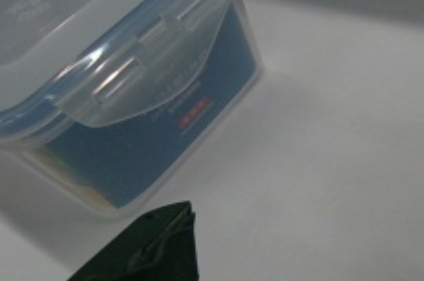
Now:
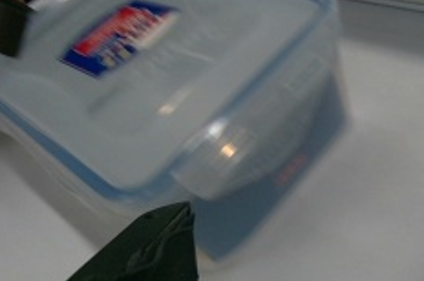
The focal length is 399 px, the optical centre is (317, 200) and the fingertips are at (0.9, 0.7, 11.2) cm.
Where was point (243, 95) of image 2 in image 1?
[126, 20]
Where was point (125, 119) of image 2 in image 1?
[0, 49]
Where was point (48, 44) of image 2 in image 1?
out of view
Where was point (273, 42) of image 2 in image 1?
out of view
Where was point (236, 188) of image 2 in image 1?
[125, 118]
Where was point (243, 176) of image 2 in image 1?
[134, 106]
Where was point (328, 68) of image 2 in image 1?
[225, 2]
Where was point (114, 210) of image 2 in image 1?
out of view
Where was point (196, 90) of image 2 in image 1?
[77, 18]
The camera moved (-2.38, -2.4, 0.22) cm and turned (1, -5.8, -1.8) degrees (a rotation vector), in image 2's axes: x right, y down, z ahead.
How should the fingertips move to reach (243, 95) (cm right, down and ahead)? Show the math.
Same point in image 1: (126, 20)
Lens distortion: small
Without the rotation = (126, 20) rotated by (-1, 5.8, 1.8) degrees = (180, 30)
Shift in y = 30 - 95 = -65 px
Pixels from centre = 30 - 200 = -170 px
Depth = (focal length * move down - pixels from centre * move ahead) / shift = (399 * (-2.4) - (-170) * 0.22) / (-65) = (-957.6 - (-37.4)) / (-65) = -920.2 / (-65) = 14.2 cm
Right of the camera = (x - centre x) * depth / focal length = (243 - 317) * 14.2 / 399 = -2.6 cm
Down from the camera = (y - centre y) * depth / focal length = (95 - 200) * 14.2 / 399 = -3.7 cm
Offset = (right, down, depth) - fingertips = (-2.6, -3.7, 14.2) - (0.9, 0.7, 11.2) = (-3.5, -4.4, 3.0) cm
Would the fingertips close on that exact spot? no
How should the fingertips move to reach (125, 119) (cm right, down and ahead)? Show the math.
Same point in image 1: (0, 49)
Lens distortion: small
Without the rotation = (0, 49) rotated by (-1, 5.8, 1.8) degrees = (67, 59)
Shift in y = 59 - 119 = -60 px
Pixels from centre = 59 - 200 = -141 px
Depth = (focal length * move down - pixels from centre * move ahead) / shift = (399 * (-2.4) - (-141) * 0.22) / (-60) = (-957.6 - (-31.02)) / (-60) = -926.58 / (-60) = 15.4 cm
Right of the camera = (x - centre x) * depth / focal length = (125 - 317) * 15.4 / 399 = -7.4 cm
Down from the camera = (y - centre y) * depth / focal length = (119 - 200) * 15.4 / 399 = -3.1 cm
Offset = (right, down, depth) - fingertips = (-7.4, -3.1, 15.4) - (0.9, 0.7, 11.2) = (-8.3, -3.8, 4.2) cm
Would the fingertips close on that exact spot? no
